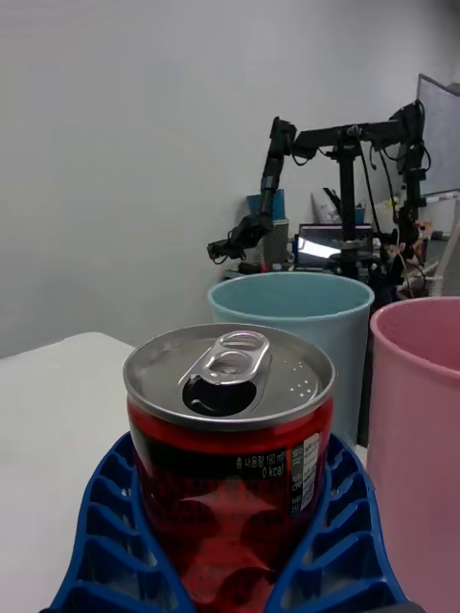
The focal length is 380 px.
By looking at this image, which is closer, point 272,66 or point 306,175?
point 272,66

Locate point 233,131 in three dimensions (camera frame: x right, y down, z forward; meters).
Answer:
(0.036, -0.892, 1.877)

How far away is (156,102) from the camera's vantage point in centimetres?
153.9

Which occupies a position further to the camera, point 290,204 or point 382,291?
point 290,204

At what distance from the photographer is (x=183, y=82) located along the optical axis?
5.300ft

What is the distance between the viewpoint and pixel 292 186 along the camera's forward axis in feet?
7.534

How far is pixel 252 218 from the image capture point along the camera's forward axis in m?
0.839

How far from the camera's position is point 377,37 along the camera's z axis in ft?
9.120

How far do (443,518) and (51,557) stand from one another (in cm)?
34.2

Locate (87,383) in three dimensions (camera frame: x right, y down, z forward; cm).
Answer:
(-24.6, 13.2, 66.9)

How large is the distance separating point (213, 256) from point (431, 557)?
0.828m

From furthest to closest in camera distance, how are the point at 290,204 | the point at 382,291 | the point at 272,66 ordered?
the point at 290,204 → the point at 272,66 → the point at 382,291

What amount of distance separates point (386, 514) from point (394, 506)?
17 millimetres

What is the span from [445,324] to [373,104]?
3.182m

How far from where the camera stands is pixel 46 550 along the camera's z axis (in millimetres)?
361

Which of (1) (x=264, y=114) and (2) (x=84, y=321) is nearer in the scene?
(2) (x=84, y=321)

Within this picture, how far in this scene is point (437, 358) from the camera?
1.120 feet

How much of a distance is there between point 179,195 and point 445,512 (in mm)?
1637

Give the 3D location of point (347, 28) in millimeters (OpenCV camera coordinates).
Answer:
(803, -1868, 2465)

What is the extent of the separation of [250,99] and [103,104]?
0.861 metres

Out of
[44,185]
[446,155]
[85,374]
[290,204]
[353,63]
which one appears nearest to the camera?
[85,374]

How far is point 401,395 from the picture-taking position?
0.249m

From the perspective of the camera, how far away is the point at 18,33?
115.5 centimetres
